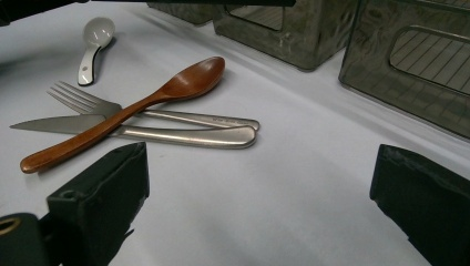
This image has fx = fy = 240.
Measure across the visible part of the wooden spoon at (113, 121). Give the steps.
Real size ~ 17.7 cm
Edges: (21, 167), (224, 66)
Size in pixels = sqrt((224 - 21)**2 + (167 - 66)**2) = 227 px
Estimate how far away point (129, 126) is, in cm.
20.0
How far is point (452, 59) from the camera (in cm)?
21.8
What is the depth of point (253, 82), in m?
0.230
